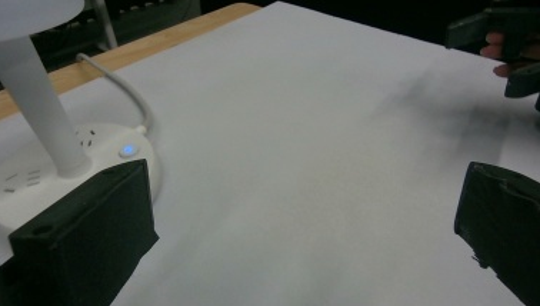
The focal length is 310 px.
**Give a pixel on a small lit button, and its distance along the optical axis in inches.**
(127, 152), 9.9 inches

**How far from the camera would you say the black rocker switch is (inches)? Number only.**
Not in view

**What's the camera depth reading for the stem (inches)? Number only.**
7.5

